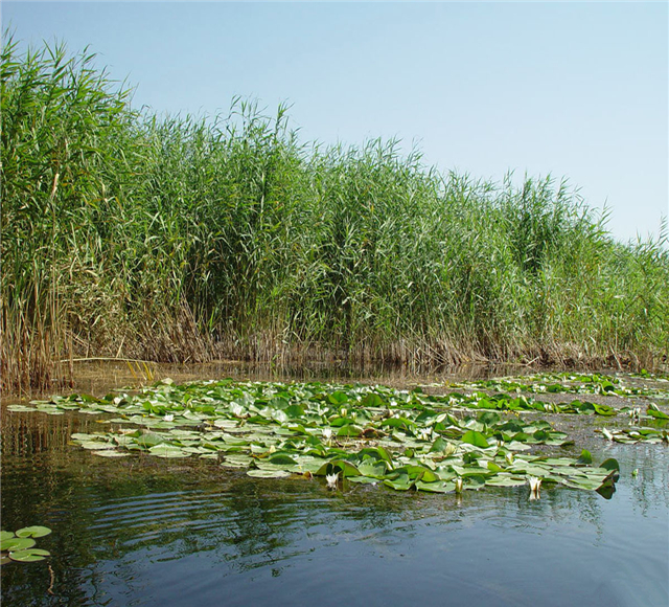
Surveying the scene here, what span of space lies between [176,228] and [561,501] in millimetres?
6334

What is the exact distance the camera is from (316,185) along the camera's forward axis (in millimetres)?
9141

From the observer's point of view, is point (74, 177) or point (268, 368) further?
point (268, 368)

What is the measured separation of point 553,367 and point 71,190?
7.44 metres

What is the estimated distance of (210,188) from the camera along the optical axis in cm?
825

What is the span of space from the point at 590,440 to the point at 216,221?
229 inches

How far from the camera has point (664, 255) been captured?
10281 mm

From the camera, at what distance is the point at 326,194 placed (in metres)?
8.99

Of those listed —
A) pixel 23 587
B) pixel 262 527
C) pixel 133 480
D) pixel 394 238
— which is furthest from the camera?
pixel 394 238

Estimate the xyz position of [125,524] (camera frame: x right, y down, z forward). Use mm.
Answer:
(-692, 734, 2021)

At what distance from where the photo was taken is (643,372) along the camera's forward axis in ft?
27.7

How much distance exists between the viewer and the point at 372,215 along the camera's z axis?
355 inches

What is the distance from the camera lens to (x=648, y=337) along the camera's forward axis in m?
9.71

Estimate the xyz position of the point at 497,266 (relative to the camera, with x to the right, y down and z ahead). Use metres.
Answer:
(2.52, -0.58, 9.44)

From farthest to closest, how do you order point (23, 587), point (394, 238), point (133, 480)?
1. point (394, 238)
2. point (133, 480)
3. point (23, 587)

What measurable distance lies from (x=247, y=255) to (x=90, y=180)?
3.23 metres

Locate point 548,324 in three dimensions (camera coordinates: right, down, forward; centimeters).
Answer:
(344, 35, 981)

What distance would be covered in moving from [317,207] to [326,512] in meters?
6.78

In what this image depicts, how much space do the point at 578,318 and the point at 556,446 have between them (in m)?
6.83

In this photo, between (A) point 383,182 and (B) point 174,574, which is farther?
(A) point 383,182

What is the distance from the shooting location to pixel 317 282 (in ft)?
29.8

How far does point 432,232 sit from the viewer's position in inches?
372

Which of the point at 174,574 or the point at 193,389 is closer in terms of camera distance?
the point at 174,574
